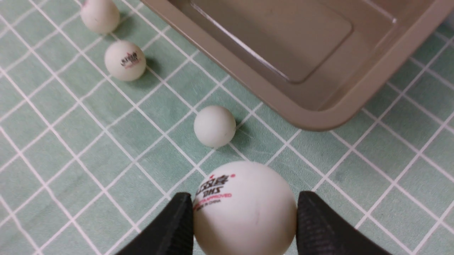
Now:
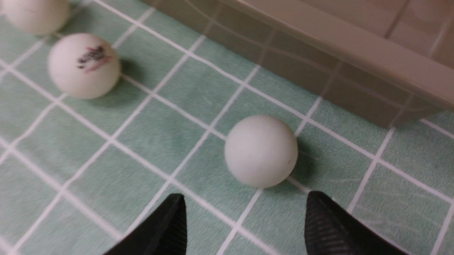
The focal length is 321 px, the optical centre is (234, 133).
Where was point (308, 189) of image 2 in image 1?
[241, 154]
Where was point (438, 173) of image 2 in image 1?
[321, 157]
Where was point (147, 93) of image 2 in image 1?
[160, 81]
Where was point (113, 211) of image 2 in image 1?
[130, 147]
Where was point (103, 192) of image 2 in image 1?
[126, 136]
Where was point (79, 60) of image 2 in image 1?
[122, 60]
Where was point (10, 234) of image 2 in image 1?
[75, 148]
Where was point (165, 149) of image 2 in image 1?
[165, 117]
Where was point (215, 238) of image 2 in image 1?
[182, 170]
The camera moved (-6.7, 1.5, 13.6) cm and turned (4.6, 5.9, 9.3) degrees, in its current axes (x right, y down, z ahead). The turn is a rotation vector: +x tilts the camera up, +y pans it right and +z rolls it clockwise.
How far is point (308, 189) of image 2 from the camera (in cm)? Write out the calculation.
Match in image 1: (241, 154)
Lens distortion: small
Without the rotation = (241, 154) rotated by (-4.6, -5.9, -9.3) degrees = (213, 181)
Parallax in x = 213 - 308 = -95 px
Pixels from centre = 213 - 234 = -21 px
Depth = (focal length × move right - pixels from centre × move ahead) / parallax = (321 × (-6.7) - (-21) × 13.6) / (-95) = (-2150.7 - (-285.6)) / (-95) = -1865.1 / (-95) = 19.6 cm
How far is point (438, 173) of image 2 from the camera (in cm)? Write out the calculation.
Match in image 1: (321, 157)
Lens distortion: small
Without the rotation = (321, 157) rotated by (-4.6, -5.9, -9.3) degrees = (292, 171)
Parallax in x = 292 - 438 = -146 px
Pixels from centre = 292 - 234 = 58 px
Depth = (focal length × move right - pixels from centre × move ahead) / parallax = (321 × (-6.7) - 58 × 13.6) / (-146) = (-2150.7 - 788.8) / (-146) = -2939.5 / (-146) = 20.1 cm
